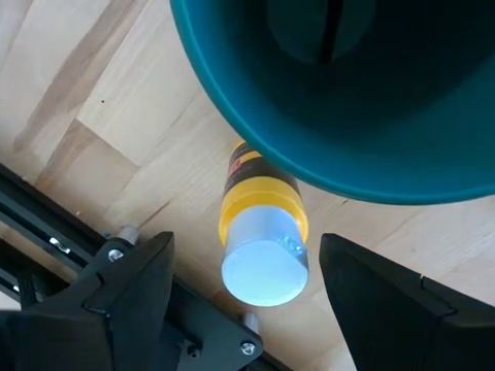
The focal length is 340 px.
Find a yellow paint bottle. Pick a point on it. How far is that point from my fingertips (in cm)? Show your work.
Where the fingertips would meet: pixel (246, 247), depth ≈ 11.0 cm
Yellow paint bottle: pixel (264, 222), depth ≈ 10.8 cm
Forward = object depth − fingertip depth = 10.8 − 11.0 = -0.2 cm
Right of the fingertips ≈ 0.6 cm
Down from the fingertips ≈ -0.8 cm
Distance = √(forward² + right² + down²) = √((-0.2)² + 0.6² + (-0.8)²) = 1.0 cm
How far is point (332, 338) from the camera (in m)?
0.24
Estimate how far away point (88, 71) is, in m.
0.18
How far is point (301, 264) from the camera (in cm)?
10.2
